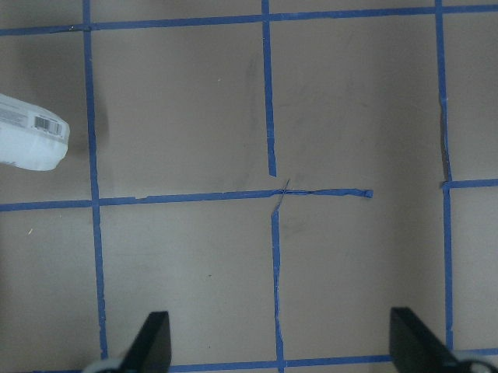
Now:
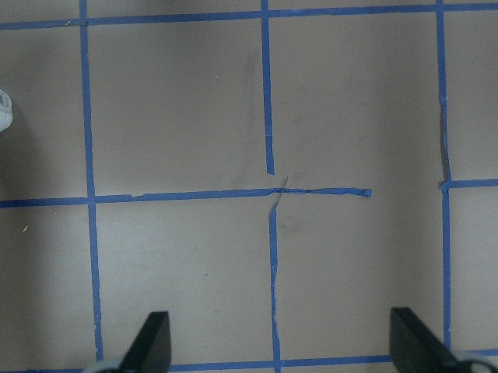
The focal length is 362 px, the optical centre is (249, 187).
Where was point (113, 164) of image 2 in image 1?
[116, 167]
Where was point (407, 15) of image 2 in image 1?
[406, 18]
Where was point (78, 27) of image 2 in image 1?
[81, 32]
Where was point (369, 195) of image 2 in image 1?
[370, 196]
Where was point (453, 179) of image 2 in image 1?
[454, 179]
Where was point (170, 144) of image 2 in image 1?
[173, 146]
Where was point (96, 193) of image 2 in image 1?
[100, 196]
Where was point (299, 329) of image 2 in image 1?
[301, 329]
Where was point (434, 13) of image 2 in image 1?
[433, 15]
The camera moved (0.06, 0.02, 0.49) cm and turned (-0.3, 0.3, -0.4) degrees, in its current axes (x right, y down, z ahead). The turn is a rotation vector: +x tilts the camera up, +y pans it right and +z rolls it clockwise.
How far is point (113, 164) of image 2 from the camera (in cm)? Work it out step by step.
Same point in image 1: (116, 167)
Lens distortion: small
Corrected for the turn = (116, 167) rotated by (0.3, -0.3, 0.4) degrees = (114, 164)
Shift in x = 114 − 113 = 1 px, too small to triangulate
Depth ≈ 48.8 cm
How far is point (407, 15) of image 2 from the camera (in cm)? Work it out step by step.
Same point in image 1: (406, 18)
Lens distortion: small
Corrected for the turn = (406, 18) rotated by (0.3, -0.3, 0.4) degrees = (405, 17)
Shift in x = 405 − 407 = -2 px, too small to triangulate
Depth ≈ 48.4 cm
